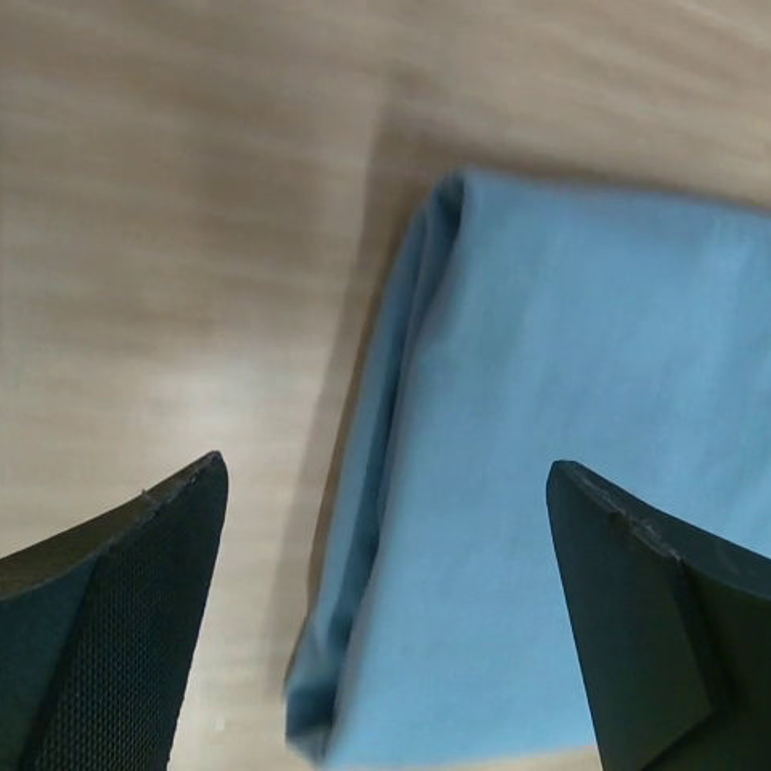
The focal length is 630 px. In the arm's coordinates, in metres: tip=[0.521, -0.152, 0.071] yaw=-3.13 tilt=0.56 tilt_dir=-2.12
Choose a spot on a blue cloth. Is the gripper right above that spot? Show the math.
Blue cloth: at (713, 354)
Where the gripper would land: (338, 381)
Offset right in the picture ≈ 0.119 m
Offset up in the picture ≈ 0.006 m
Picture right, in the arm's axes = (cos(yaw), sin(yaw)) = (cos(-3.13), sin(-3.13)) = (-1.000, -0.012)
Picture up, in the arm's axes = (-sin(yaw), cos(yaw)) = (0.012, -1.000)
Move = offset right × picture right + offset up × picture up = 0.119 × (-1.000, -0.012) + 0.006 × (0.012, -1.000) = (-0.119, -0.007) m
New position = tip + move = (0.521, -0.152) + (-0.119, -0.007) = (0.402, -0.159) m
Length of the move = √((-0.119)² + (-0.007)²) = 0.119 m
Lined up (within 0.02 m)? 0.119 ≥ 0.02, so no
